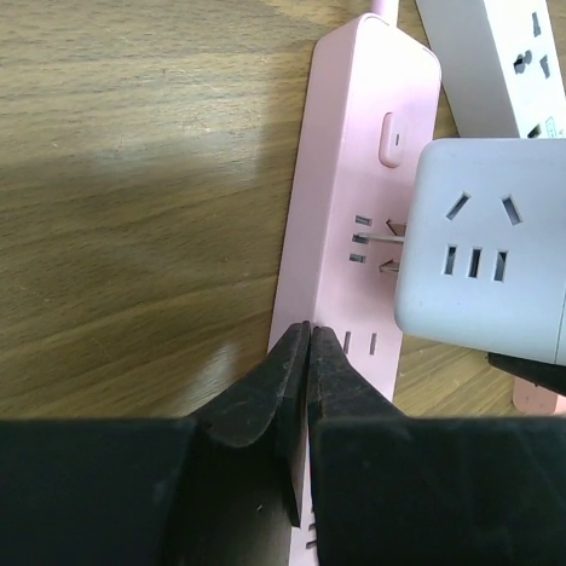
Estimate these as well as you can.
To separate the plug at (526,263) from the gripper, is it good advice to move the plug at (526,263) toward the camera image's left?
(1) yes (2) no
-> (2) no
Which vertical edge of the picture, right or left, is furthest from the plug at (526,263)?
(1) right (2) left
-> (2) left
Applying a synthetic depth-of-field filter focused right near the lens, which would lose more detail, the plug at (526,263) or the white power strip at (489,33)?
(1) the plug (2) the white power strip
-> (2) the white power strip
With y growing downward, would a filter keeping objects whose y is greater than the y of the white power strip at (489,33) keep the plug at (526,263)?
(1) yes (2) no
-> (1) yes
